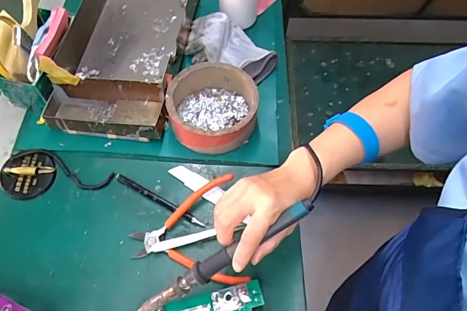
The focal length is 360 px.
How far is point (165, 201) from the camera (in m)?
0.460
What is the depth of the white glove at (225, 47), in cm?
56.8
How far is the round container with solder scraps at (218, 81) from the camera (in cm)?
50.5
